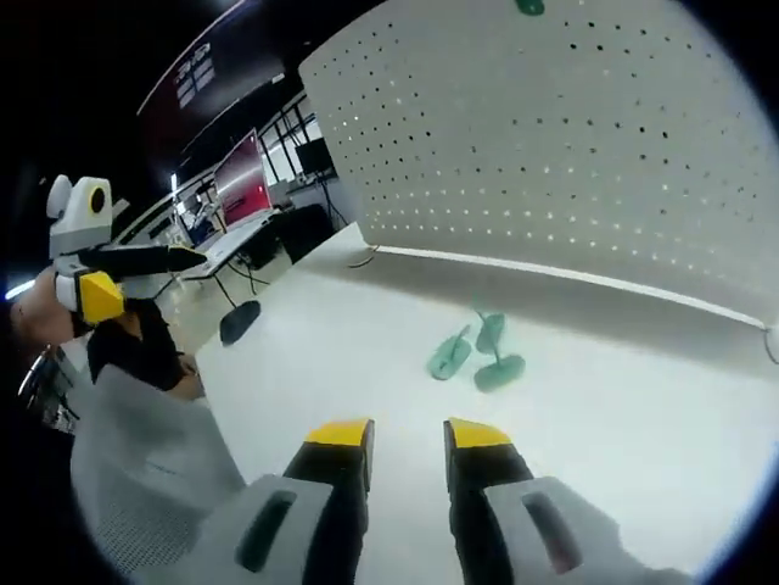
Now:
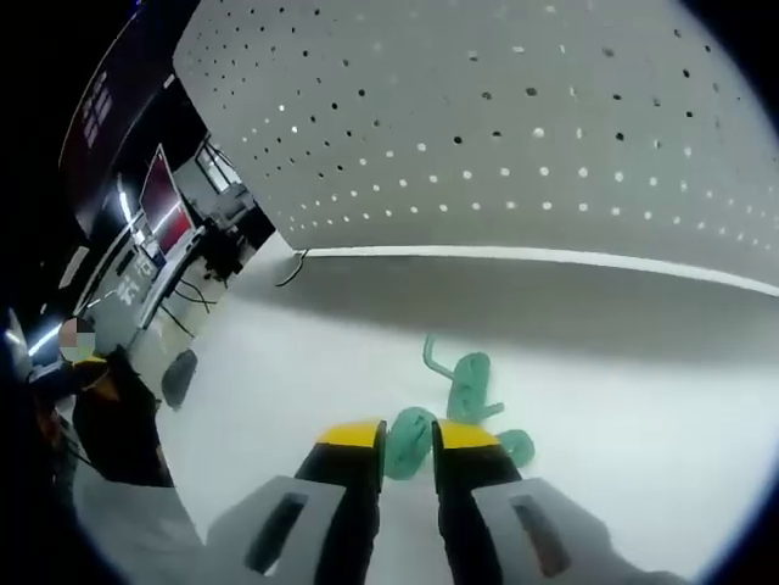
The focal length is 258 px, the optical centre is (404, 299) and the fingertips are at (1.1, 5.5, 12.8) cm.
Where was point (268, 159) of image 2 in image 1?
[367, 156]
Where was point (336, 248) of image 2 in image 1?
[402, 247]
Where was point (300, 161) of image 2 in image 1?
[393, 167]
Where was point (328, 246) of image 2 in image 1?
[395, 245]
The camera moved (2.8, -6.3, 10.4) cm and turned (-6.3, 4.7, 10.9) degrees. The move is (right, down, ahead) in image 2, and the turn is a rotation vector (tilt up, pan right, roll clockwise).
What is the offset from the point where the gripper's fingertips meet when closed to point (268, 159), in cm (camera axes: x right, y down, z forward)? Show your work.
Same point in image 1: (367, 156)
Lens distortion: too large to triangulate
Estimated depth ~ 20.5 cm
Right of the camera ~ -13.8 cm
Down from the camera ~ -14.2 cm
Offset = (right, down, depth) - fingertips = (-13.8, -14.2, 20.5) - (1.1, 5.5, 12.8) = (-14.9, -19.7, 7.7) cm
Between the fingers? no
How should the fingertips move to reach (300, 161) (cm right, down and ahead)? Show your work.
Same point in image 1: (393, 167)
Lens distortion: too large to triangulate
Estimated depth ~ 19.7 cm
Right of the camera ~ -9.6 cm
Down from the camera ~ -12.6 cm
Offset = (right, down, depth) - fingertips = (-9.6, -12.6, 19.7) - (1.1, 5.5, 12.8) = (-10.7, -18.1, 6.9) cm
Between the fingers? no
